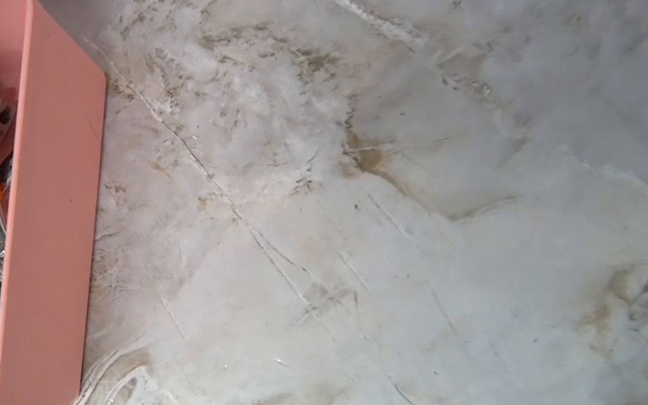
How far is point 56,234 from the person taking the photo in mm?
206

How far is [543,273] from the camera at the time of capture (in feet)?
0.790

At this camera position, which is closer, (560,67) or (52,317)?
(52,317)

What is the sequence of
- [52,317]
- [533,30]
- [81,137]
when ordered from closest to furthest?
[52,317] < [81,137] < [533,30]

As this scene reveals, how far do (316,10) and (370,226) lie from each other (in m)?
0.121

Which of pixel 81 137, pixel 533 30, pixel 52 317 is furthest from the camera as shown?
pixel 533 30

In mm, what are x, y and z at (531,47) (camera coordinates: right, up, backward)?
(98, 72, -251)

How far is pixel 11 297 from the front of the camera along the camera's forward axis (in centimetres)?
16.9

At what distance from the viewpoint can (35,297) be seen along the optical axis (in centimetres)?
18.8

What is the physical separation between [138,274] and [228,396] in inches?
3.56

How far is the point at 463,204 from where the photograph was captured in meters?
0.245

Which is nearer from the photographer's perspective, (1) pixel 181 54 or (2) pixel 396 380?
(2) pixel 396 380

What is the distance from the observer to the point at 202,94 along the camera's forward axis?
0.258 metres

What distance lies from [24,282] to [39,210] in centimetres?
3.6

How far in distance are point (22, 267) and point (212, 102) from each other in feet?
0.469

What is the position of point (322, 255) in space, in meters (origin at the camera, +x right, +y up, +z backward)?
(-0.003, -0.028, -0.246)

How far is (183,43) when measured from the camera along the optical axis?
262mm

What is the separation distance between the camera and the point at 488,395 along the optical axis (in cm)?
23.6

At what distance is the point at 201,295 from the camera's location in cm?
24.7

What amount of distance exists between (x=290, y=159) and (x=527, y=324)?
0.463 ft

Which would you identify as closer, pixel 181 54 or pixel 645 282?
pixel 645 282

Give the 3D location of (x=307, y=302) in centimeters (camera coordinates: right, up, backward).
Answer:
(-1.1, -5.3, -24.4)

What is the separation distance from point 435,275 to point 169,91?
0.187 meters
